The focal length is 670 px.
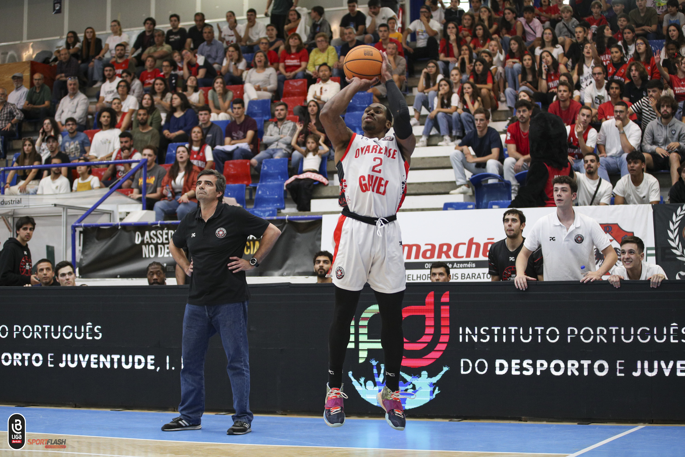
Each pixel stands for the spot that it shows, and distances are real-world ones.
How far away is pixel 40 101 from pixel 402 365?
49.6 ft

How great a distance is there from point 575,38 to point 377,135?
1098 cm

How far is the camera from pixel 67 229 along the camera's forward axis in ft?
39.5

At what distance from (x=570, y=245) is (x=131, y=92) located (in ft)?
44.9

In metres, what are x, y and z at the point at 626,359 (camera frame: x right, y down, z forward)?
(2.70, 1.24, 6.35)

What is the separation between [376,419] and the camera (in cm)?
676

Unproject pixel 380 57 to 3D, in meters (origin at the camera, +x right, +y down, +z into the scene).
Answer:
(0.30, -1.35, 5.27)

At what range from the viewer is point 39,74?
18.6m

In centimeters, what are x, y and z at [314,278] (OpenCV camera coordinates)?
(-42, 75, 1014)

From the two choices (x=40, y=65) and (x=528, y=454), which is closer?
(x=528, y=454)

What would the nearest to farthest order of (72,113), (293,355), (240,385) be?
1. (240,385)
2. (293,355)
3. (72,113)

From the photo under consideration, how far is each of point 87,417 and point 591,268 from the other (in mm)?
5333

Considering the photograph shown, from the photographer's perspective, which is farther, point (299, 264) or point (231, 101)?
point (231, 101)

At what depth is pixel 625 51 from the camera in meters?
13.7

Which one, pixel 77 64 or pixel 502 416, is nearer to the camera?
pixel 502 416

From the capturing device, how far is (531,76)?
13.7 metres

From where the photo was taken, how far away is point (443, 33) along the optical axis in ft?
51.9

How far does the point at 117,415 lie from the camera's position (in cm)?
708

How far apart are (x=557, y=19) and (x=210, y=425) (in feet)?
42.8

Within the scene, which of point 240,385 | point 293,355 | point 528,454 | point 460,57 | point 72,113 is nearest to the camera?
point 528,454

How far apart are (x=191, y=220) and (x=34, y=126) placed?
14.2 meters

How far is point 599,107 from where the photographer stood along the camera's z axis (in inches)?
482

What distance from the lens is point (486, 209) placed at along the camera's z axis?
376 inches
